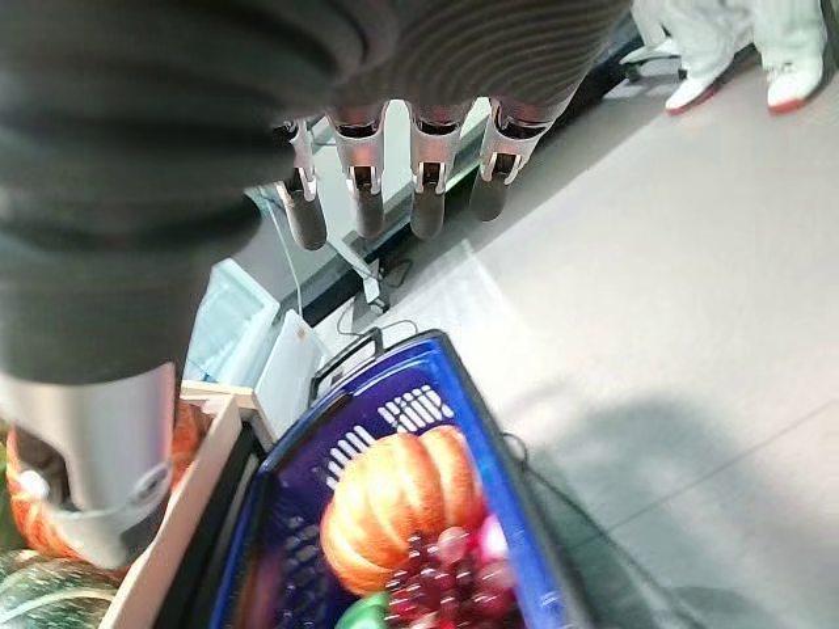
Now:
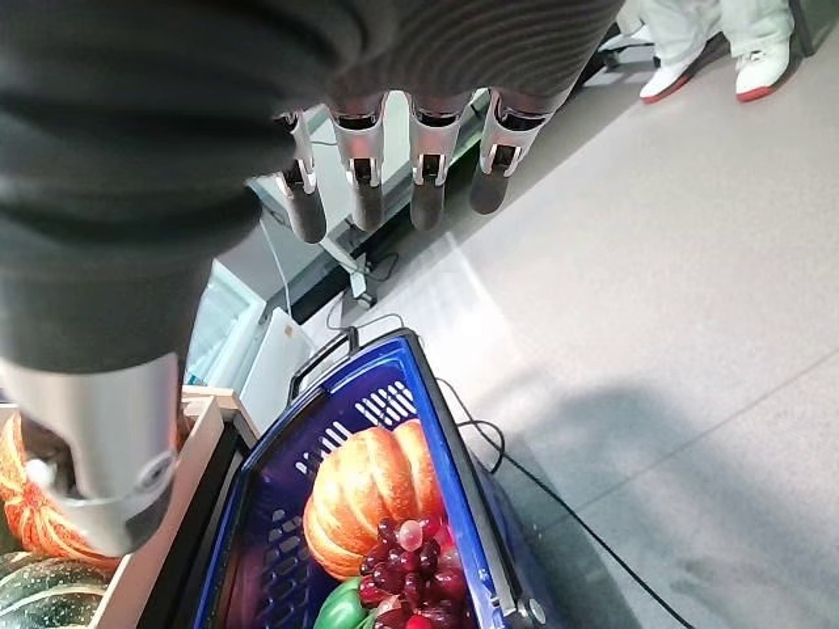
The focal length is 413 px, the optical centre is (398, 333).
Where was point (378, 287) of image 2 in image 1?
[391, 293]
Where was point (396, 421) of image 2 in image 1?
[421, 427]
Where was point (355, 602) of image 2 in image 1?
[380, 619]
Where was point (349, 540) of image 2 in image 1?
[374, 552]
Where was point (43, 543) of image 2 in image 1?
[52, 542]
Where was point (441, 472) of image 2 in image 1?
[485, 483]
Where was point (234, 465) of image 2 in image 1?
[249, 468]
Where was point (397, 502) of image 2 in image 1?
[428, 513]
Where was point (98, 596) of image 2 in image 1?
[107, 602]
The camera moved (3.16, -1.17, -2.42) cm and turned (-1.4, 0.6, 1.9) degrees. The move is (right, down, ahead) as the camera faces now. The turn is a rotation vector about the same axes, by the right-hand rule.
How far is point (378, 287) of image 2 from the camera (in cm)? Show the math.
Match in image 1: (391, 293)
Lens distortion: small
Without the rotation = (391, 293) rotated by (1.4, -0.6, -1.9) degrees = (385, 283)
Shift in x = 385 - 378 = 7 px, too small to triangulate
Depth ≈ 162.1 cm
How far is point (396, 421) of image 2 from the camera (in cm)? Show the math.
Match in image 1: (421, 427)
Lens distortion: small
Without the rotation = (421, 427) rotated by (1.4, -0.6, -1.9) degrees = (419, 416)
Shift in x = 419 - 396 = 23 px
Pixels from centre = 419 - 398 = 21 px
Depth = (focal length · move right - pixels from centre · move ahead) / shift = (413 · 3.16 - 21 · (-2.42)) / 23 = (1305.08 - (-50.82)) / 23 = 1355.9 / 23 = 59.0 cm
